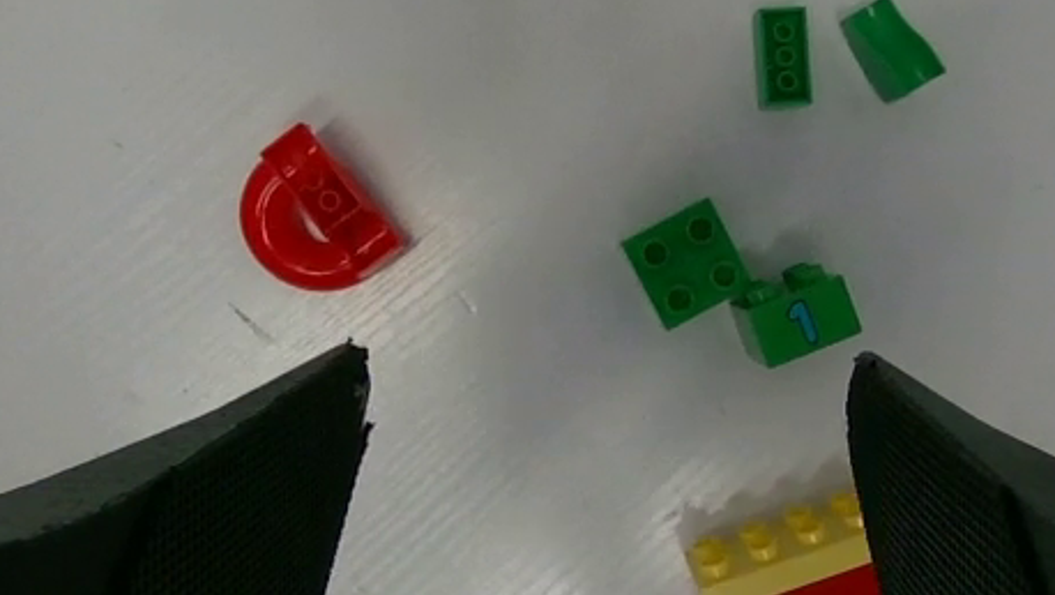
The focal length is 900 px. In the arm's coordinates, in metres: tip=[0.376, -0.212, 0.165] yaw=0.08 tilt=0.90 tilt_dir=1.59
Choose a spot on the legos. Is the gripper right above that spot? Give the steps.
Legos: pixel (689, 261)
Where the gripper would land: (590, 320)
Offset right in the picture: about 0.031 m
Offset up in the picture: about 0.020 m
Picture right, in the arm's axes = (cos(yaw), sin(yaw)) = (cos(0.08), sin(0.08)) = (0.997, 0.080)
Picture up, in the arm's axes = (-sin(yaw), cos(yaw)) = (-0.080, 0.997)
Move = offset right * picture right + offset up * picture up = 0.031 * (0.997, 0.080) + 0.020 * (-0.080, 0.997) = (0.029, 0.022) m
New position = tip + move = (0.376, -0.212) + (0.029, 0.022) = (0.405, -0.190) m
Distance to move = sqrt(0.029^2 + 0.022^2) = 0.036 m
Lined up (within 0.02 m)? 0.036 >= 0.02, so no
